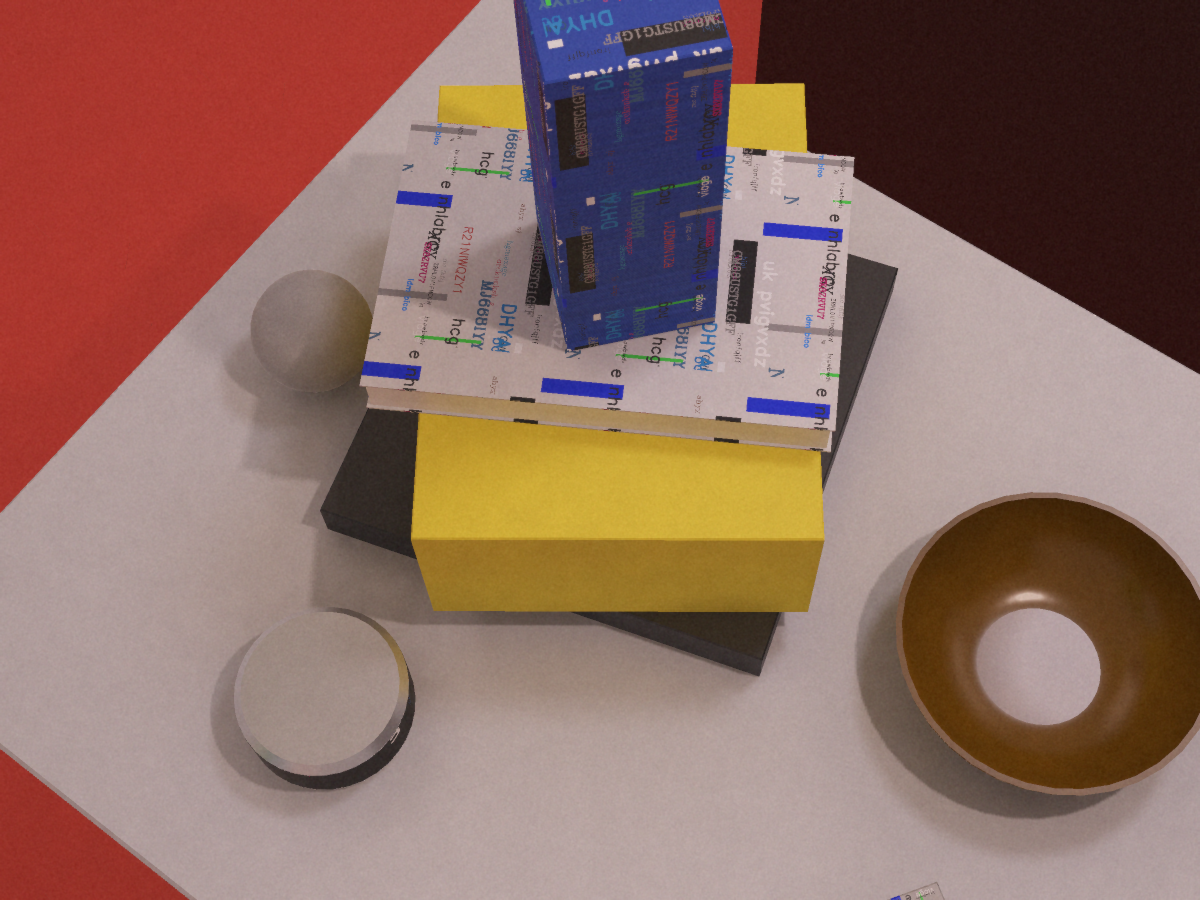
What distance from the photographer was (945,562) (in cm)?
88.1

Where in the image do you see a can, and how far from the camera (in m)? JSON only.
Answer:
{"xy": [325, 698], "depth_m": 0.850}

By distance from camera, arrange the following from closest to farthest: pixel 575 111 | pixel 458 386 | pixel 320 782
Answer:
pixel 575 111, pixel 458 386, pixel 320 782

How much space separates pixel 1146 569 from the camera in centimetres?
87.4

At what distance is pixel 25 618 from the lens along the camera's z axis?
0.91 m

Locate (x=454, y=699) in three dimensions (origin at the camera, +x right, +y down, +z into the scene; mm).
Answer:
(-73, 125, 885)

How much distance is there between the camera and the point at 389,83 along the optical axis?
80.19 inches

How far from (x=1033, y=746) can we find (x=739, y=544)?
0.19 meters

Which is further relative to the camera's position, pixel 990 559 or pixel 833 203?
pixel 990 559

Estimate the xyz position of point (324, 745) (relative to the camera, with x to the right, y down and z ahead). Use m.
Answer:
(-0.131, 0.140, 0.840)

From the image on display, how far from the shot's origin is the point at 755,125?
88.2 cm

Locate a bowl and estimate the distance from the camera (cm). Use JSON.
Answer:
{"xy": [1053, 643], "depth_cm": 88.5}

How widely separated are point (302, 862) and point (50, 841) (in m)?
0.92

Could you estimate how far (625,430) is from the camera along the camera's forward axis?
811 mm

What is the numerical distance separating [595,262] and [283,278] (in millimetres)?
249

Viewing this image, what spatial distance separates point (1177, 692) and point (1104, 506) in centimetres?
9.6

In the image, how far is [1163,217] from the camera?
1417mm

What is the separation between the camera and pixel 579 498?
0.80 m

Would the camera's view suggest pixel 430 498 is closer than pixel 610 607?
Yes
